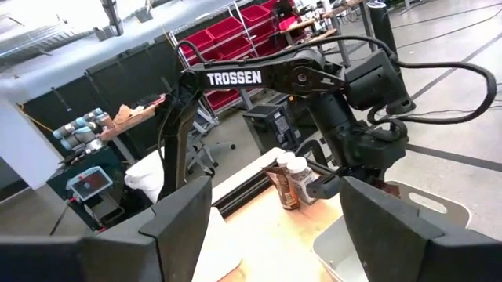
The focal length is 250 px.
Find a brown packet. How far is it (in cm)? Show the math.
Pixel: (276, 172)
Edge pixels: (273, 166), (296, 209)
Span in pixels = √((296 − 273)² + (209 − 166)²) = 49 px
Real span ≈ 11.8 cm
Distance from the camera = focal length × real span / span in pixels = 250 × 11.8 / 49 = 60.2 cm
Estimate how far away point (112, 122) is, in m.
2.515
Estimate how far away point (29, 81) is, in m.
4.209
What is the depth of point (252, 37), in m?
4.220
